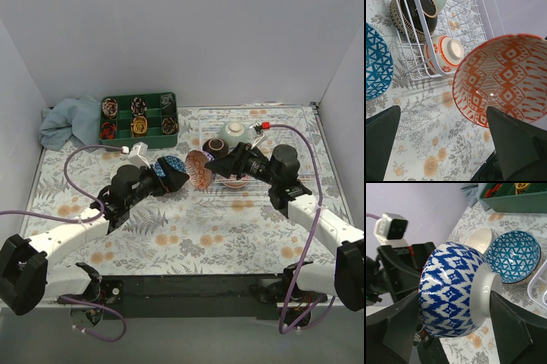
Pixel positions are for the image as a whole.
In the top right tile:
<question>How far back from the upturned white-and-red bowl at (x=443, y=49) is the spot at pixel (x=496, y=10) along the optical axis (inches)? Use a full sentence.</question>
<answer>The spot at pixel (x=496, y=10) sits deeper in the scene than the upturned white-and-red bowl at (x=443, y=49), by 13.4 in.</answer>
<question>How much farther than the spot at pixel (x=539, y=39) is the spot at pixel (x=477, y=6) from the camera (inches)? Use a full sentence.</question>
<answer>Depth-wise, the spot at pixel (x=477, y=6) exceeds the spot at pixel (x=539, y=39) by 21.7 in.</answer>
<question>How long would a straight line from the spot at pixel (x=403, y=89) to the dark bowl at (x=415, y=17) be (inches)? Use a full sentence.</question>
<answer>The actual distance between the spot at pixel (x=403, y=89) and the dark bowl at (x=415, y=17) is close to 5.9 in.</answer>
<question>From where this photo was taken, how far away is the dark bowl at (x=415, y=17) (inches)? Use a full sentence.</question>
<answer>The dark bowl at (x=415, y=17) sits 11.5 in from the camera.</answer>
<question>Looking at this photo, what's the depth of the spot at pixel (x=444, y=107) (inches)? Use a full sentence.</question>
<answer>Along the camera's viewing axis, the spot at pixel (x=444, y=107) is 15.5 in out.</answer>
<question>Which is nearer to the camera, would you say: the spot at pixel (x=403, y=89) or the spot at pixel (x=488, y=16)? Use a full sentence.</question>
<answer>Of the spot at pixel (x=488, y=16) and the spot at pixel (x=403, y=89), the one nearer the lens is the spot at pixel (x=403, y=89).</answer>
